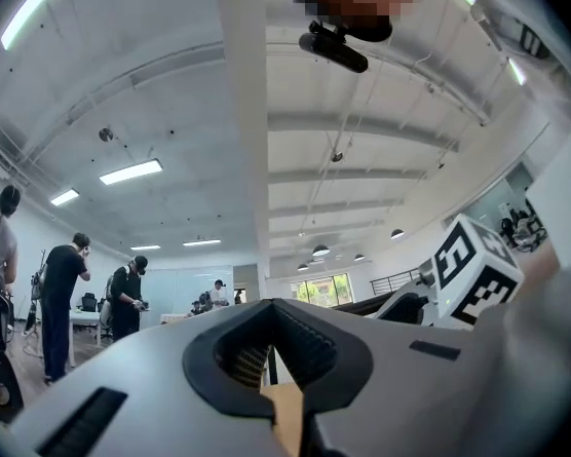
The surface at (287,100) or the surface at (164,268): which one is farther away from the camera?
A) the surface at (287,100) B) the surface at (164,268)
B
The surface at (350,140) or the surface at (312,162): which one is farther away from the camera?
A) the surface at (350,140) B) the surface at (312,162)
B
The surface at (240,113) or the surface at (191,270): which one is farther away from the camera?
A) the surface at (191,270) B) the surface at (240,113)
A
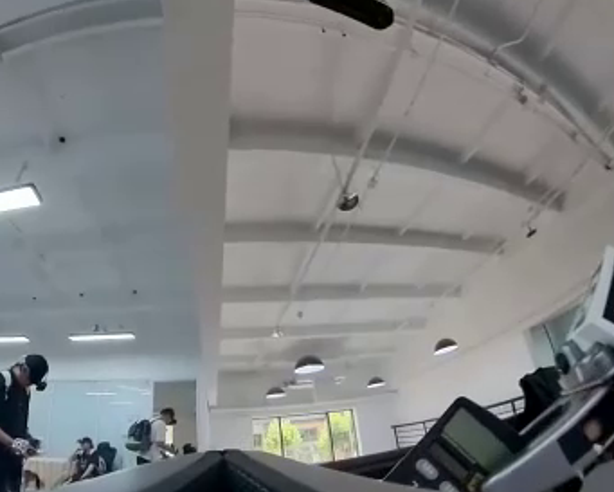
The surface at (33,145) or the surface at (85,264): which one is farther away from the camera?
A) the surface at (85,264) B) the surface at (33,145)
A
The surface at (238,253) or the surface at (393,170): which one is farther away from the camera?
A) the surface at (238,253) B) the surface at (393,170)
A
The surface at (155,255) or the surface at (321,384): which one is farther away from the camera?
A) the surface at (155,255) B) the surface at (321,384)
B
